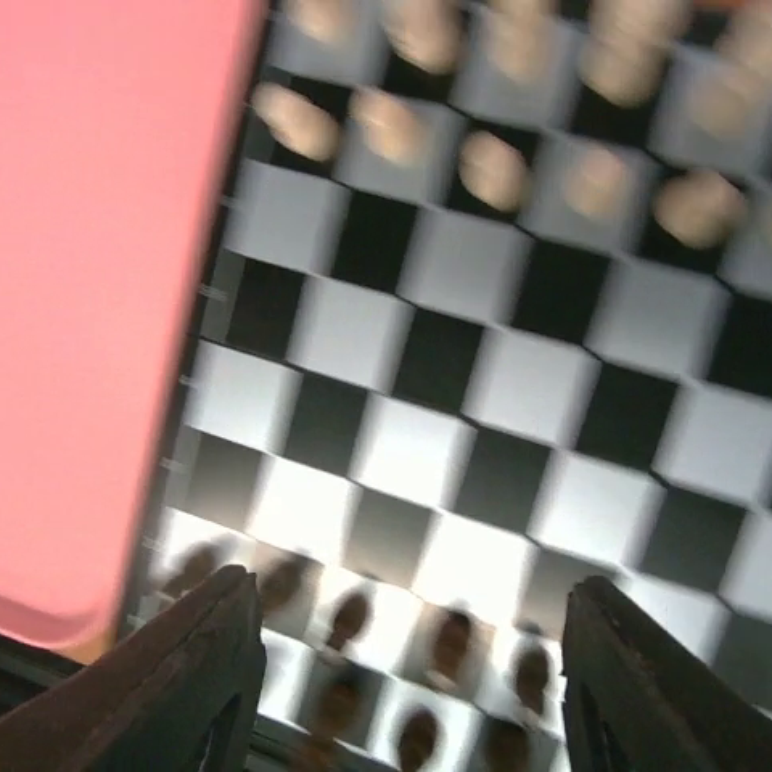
Tell me the up/down offset of the pink tray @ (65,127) relative to the end effector's line of sight in the wrist image. A rough figure will do. Reply in plain English. I'd say 57 mm up.
Project the fingertip-to-pink tray vector onto the approach axis: how long is it? A rough figure will do. Reply in plain English. About 186 mm, forward only.
what sideways move puts the gripper in line with the pink tray? A rough figure will do. Reply in plain English. About 138 mm left.
In the gripper's own coordinates, how far up or down is the dark brown pawn @ (418,739) from its approach axis? A rough figure will do. Reply in plain English. 128 mm down relative to the gripper axis.
